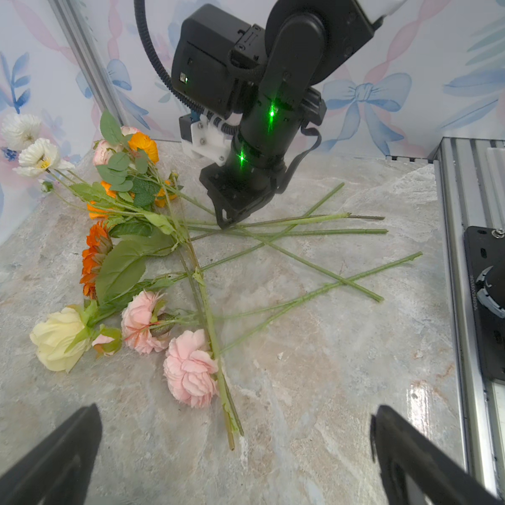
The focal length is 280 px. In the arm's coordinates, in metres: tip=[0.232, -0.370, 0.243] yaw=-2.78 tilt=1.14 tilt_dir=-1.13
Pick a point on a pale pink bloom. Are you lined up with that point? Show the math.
Pale pink bloom: pixel (136, 325)
Spot straight below the gripper: (269, 472)
Error right in the picture ≈ -0.140 m
Error up in the picture ≈ 0.130 m
Picture right, in the arm's axes = (cos(yaw), sin(yaw)) = (cos(-2.78), sin(-2.78)) = (-0.935, -0.354)
Picture up, in the arm's axes = (-sin(yaw), cos(yaw)) = (0.354, -0.935)
Move = error right * picture right + error up * picture up = -0.140 * (-0.935, -0.354) + 0.130 * (0.354, -0.935) = (0.177, -0.072) m
Target = tip + move = (0.232, -0.370) + (0.177, -0.072) = (0.409, -0.442) m
Distance to move = sqrt(0.177^2 + (-0.072)^2) = 0.191 m
Lined up (within 0.02 m)? 0.191 >= 0.02, so no
